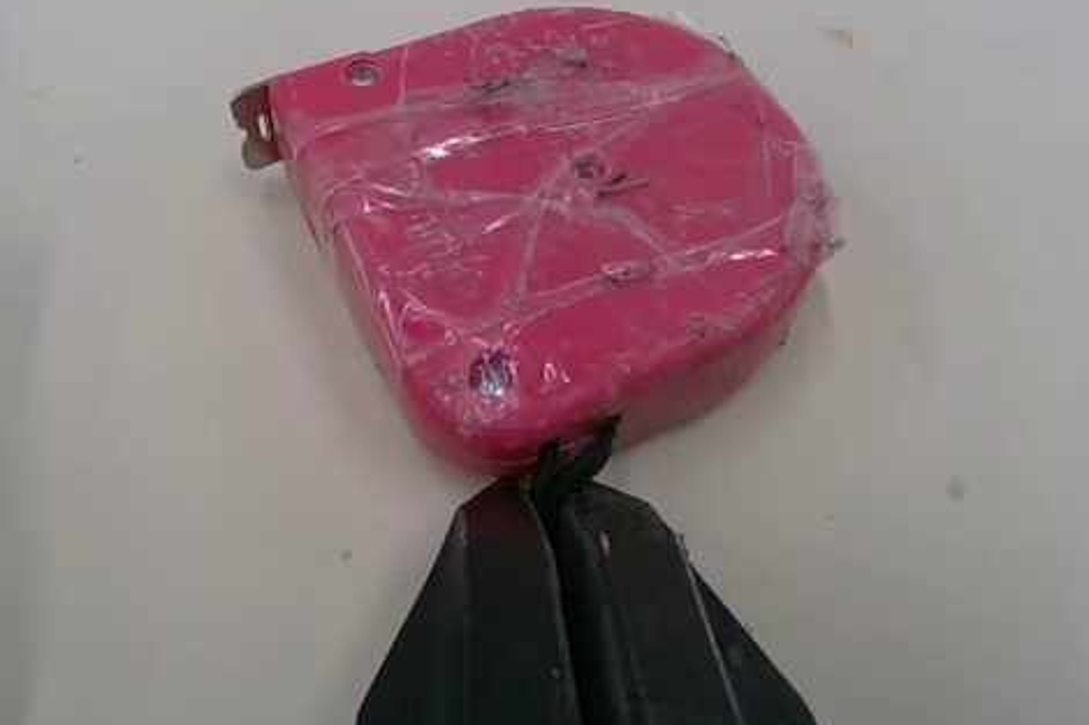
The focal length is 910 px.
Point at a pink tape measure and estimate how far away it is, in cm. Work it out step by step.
Location: (568, 216)
Edge pixels: (343, 290), (815, 153)
Apparent size = sqrt((815 - 343)**2 + (290 - 153)**2) = 491 px
Actual size ~ 5.6 cm
Depth = focal length * actual size / apparent size = 910 * 5.6 / 491 = 10.4 cm
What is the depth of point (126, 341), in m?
0.11
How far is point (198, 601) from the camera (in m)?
0.10
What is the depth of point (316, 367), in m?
0.11
